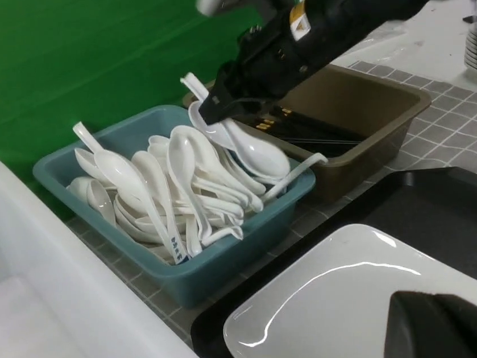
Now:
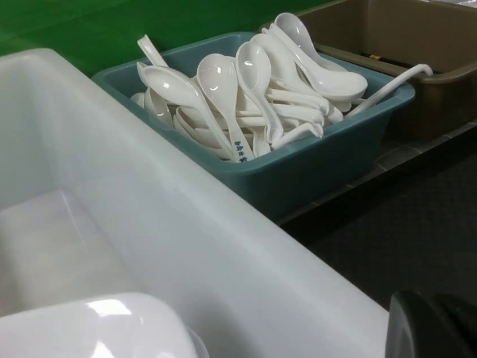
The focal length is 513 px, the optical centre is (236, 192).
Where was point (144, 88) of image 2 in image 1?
[82, 173]
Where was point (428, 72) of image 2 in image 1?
[324, 160]
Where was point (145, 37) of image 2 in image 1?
[79, 123]
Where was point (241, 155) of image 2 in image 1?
[178, 252]
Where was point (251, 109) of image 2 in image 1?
[183, 199]
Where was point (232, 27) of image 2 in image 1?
[157, 101]
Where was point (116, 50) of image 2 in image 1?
[53, 138]
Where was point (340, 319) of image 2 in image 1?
out of view
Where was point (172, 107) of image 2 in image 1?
[111, 192]
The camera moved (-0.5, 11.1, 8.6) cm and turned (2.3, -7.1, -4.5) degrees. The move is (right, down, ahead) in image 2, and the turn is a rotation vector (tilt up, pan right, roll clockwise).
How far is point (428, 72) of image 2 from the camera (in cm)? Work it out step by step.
Match in image 1: (324, 160)
Lens distortion: small
Without the rotation = (324, 160) rotated by (-2.3, 7.1, 4.5) degrees = (392, 190)
Shift in y = 190 - 72 = 118 px
Pixels from centre = 190 - 192 = -2 px
Depth = (focal length * move down - pixels from centre * move ahead) / shift = (513 * 11.1 - (-2) * 8.6) / 118 = (5694.3 - (-17.2)) / 118 = 5711.5 / 118 = 48.4 cm
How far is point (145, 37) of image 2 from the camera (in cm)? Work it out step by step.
Match in image 1: (79, 123)
Lens distortion: small
Without the rotation = (79, 123) rotated by (-2.3, 7.1, 4.5) degrees = (152, 136)
Shift in y = 136 - 37 = 99 px
Pixels from centre = 136 - 192 = -56 px
Depth = (focal length * move down - pixels from centre * move ahead) / shift = (513 * 11.1 - (-56) * 8.6) / 99 = (5694.3 - (-481.6)) / 99 = 6175.9 / 99 = 62.4 cm
